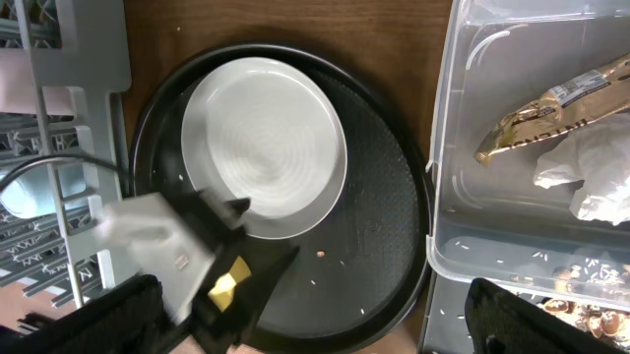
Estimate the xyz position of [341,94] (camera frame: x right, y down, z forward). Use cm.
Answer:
(2.8, -7.8, 30.6)

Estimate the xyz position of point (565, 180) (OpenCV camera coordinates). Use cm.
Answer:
(18.7, 0.3, 23.4)

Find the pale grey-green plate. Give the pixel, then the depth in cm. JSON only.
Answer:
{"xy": [262, 138], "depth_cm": 34.3}

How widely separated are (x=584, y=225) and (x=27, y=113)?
21.55 inches

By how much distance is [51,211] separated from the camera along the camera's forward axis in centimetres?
35.0

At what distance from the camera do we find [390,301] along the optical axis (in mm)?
341

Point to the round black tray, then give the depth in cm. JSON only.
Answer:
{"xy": [379, 245], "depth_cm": 33.2}

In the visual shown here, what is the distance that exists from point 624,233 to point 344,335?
28.0cm

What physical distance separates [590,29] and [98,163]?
47.6 centimetres

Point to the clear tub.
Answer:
(492, 226)

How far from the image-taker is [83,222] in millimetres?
359

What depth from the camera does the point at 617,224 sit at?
10.15 inches

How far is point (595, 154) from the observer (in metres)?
0.214

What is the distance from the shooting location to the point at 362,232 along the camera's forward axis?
0.334 m

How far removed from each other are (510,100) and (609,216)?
4.26 inches

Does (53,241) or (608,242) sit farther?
(53,241)

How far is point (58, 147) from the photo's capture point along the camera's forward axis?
328mm

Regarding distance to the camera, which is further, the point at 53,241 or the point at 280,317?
the point at 53,241

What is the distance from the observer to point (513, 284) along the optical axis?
0.291 metres

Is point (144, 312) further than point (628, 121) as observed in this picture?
No
